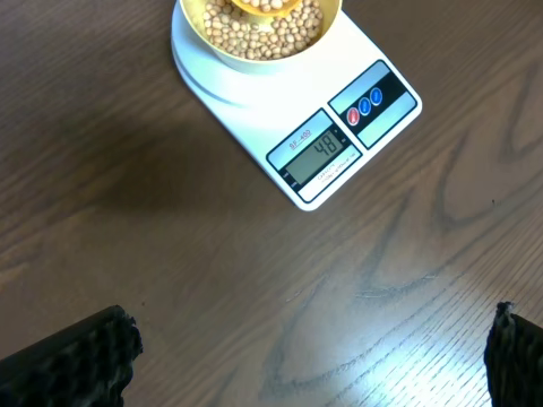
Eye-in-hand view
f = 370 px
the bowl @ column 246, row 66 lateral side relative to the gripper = Left.
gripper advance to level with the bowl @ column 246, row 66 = 8.5 inches.
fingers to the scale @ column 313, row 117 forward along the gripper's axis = 9.9 inches.
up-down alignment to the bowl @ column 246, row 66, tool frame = Up 1.7 inches.
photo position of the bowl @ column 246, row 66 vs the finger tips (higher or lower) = Higher.
